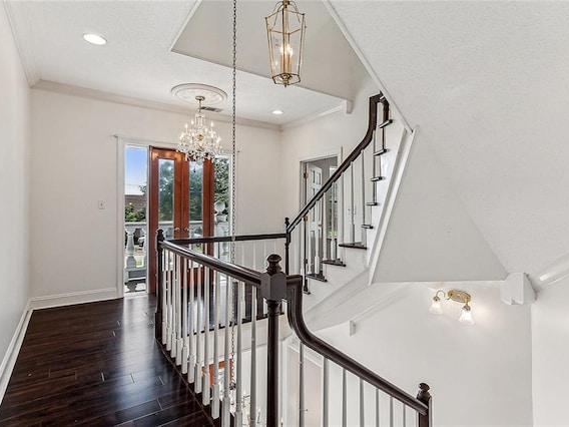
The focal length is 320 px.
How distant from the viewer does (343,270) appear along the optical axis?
10.1 ft

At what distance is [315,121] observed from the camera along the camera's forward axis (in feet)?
16.3

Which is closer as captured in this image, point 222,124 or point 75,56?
point 75,56

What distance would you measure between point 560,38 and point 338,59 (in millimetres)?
3242

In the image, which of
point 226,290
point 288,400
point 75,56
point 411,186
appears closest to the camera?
point 226,290

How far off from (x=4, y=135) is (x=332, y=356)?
2736 mm

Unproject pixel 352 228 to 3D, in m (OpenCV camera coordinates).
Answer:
(0.66, 0.14, 3.13)

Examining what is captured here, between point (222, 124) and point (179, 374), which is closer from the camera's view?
point (179, 374)

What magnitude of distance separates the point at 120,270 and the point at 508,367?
445 centimetres

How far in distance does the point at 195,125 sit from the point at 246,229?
1857mm

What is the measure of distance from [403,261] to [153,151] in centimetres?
363

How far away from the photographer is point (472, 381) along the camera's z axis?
312 cm

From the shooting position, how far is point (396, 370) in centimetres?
382

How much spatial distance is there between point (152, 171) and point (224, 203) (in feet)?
3.92

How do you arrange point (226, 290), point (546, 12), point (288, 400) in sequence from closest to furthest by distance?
point (546, 12) → point (226, 290) → point (288, 400)

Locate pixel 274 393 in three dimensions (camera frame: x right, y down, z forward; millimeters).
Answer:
(-39, 734, 1307)

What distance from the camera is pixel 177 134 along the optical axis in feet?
15.2

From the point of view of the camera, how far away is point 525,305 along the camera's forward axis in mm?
2749

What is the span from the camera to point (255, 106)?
4514 mm

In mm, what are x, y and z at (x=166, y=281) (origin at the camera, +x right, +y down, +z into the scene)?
(-1014, 583, 2756)

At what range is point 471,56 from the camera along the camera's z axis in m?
1.49

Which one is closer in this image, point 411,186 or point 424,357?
point 411,186

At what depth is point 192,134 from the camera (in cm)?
389
